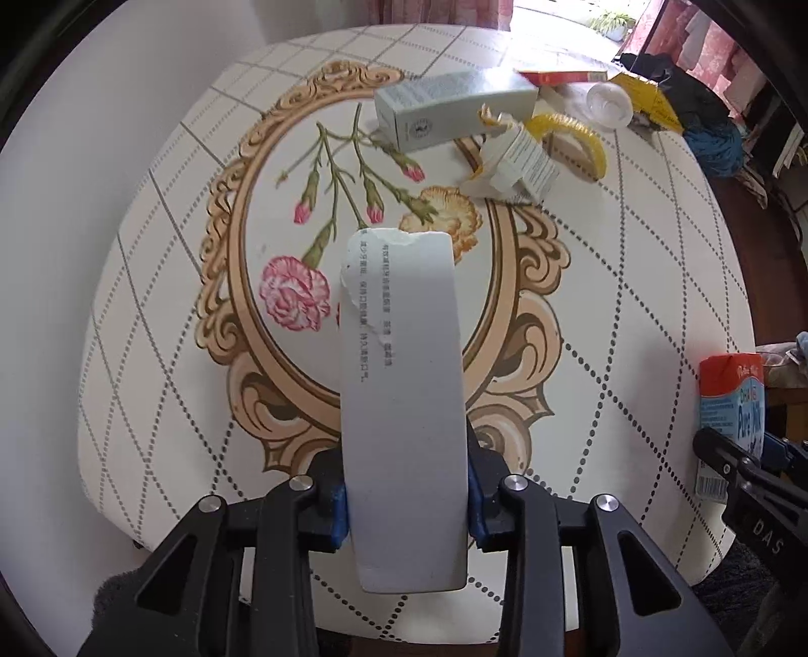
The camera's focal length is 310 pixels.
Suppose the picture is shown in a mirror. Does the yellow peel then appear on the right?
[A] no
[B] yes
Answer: [A] no
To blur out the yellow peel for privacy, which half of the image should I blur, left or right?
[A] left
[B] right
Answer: [B] right
